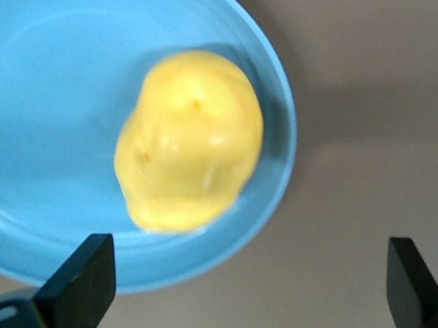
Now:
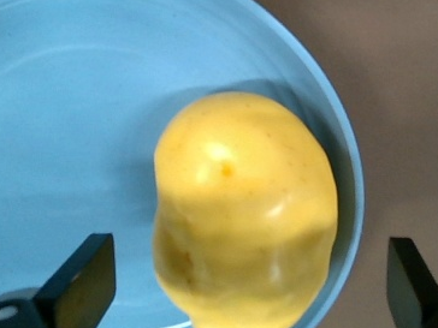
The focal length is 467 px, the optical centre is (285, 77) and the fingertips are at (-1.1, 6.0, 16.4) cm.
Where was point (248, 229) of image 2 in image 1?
[198, 148]
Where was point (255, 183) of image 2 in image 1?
[214, 118]
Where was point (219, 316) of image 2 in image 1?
[155, 205]
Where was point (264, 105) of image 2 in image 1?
[225, 63]
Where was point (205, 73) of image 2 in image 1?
[182, 36]
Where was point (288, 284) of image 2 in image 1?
[210, 191]
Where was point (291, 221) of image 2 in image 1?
[230, 148]
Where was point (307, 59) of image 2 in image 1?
[259, 33]
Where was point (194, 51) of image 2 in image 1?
[175, 18]
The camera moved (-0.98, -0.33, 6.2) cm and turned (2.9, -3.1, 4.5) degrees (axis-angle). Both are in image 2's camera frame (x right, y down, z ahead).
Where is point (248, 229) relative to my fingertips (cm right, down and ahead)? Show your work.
Match in image 1: (198, 148)
Lens distortion: small
Corrected for the turn = (198, 148) rotated by (-2.9, 3.1, -4.5) degrees = (230, 177)
Disparity in y = 177 - 229 = -52 px
Pixels from centre = 177 - 77 = 100 px
Depth = (focal length * move down - pixels from centre * move ahead) / disparity = (467 * (-0.33) - 100 * 6.2) / (-52) = (-154.11 - 620) / (-52) = -774.11 / (-52) = 14.9 cm
Right of the camera = (x - centre x) * depth / focal length = (248 - 285) * 14.9 / 467 = -1.2 cm
Down from the camera = (y - centre y) * depth / focal length = (229 - 77) * 14.9 / 467 = 4.8 cm
Offset = (right, down, depth) - fingertips = (-1.2, 4.8, 14.9) - (-1.1, 6.0, 16.4) = (-0.1, -1.2, -1.5) cm
Is that point where the fingertips would close? maybe
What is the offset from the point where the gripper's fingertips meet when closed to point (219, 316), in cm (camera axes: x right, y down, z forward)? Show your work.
Match in image 1: (155, 205)
Lens distortion: small
Corrected for the turn = (155, 205) rotated by (-2.9, 3.1, -4.5) degrees = (191, 238)
Disparity in y = 238 - 316 = -78 px
Pixels from centre = 238 - 77 = 161 px
Depth = (focal length * move down - pixels from centre * move ahead) / disparity = (467 * (-0.33) - 161 * 6.2) / (-78) = (-154.11 - 998.2) / (-78) = -1152.31 / (-78) = 14.8 cm
Right of the camera = (x - centre x) * depth / focal length = (219 - 285) * 14.8 / 467 = -2.1 cm
Down from the camera = (y - centre y) * depth / focal length = (316 - 77) * 14.8 / 467 = 7.6 cm
Offset = (right, down, depth) - fingertips = (-2.1, 7.6, 14.8) - (-1.1, 6.0, 16.4) = (-1.0, 1.6, -1.6) cm
Is that point where the fingertips would close? maybe
